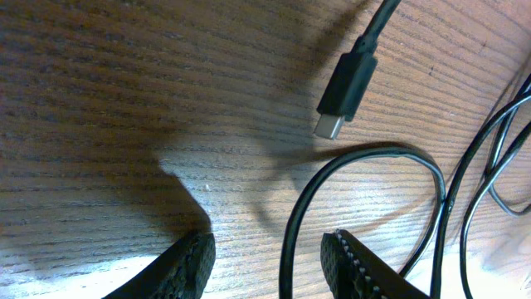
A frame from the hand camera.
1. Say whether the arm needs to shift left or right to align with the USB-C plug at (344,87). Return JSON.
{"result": "right"}
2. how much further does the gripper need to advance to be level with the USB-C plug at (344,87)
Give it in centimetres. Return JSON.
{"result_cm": 1}
